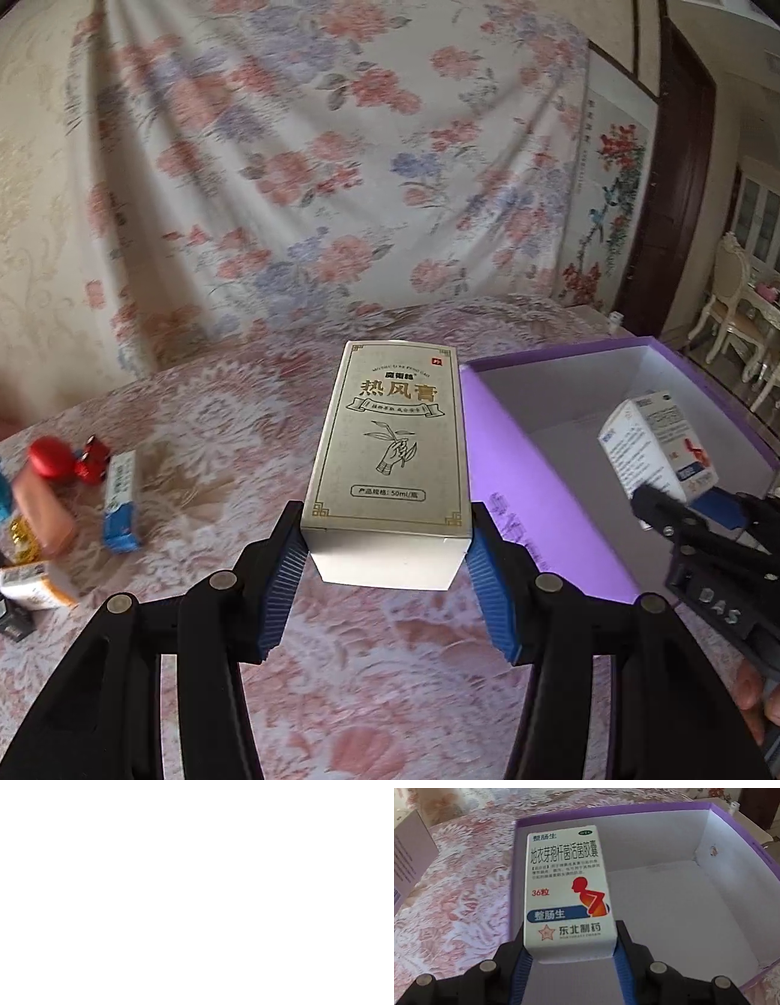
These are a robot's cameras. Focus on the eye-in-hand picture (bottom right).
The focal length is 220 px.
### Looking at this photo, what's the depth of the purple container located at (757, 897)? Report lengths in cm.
The depth is 24.6 cm.

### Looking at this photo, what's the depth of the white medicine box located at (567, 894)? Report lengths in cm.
The depth is 10.0 cm.

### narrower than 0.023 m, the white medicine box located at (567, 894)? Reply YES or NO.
NO

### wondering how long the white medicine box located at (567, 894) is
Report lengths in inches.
About 2.8 in, I think.

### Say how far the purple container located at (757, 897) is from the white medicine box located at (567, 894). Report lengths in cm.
That's roughly 31.4 cm.

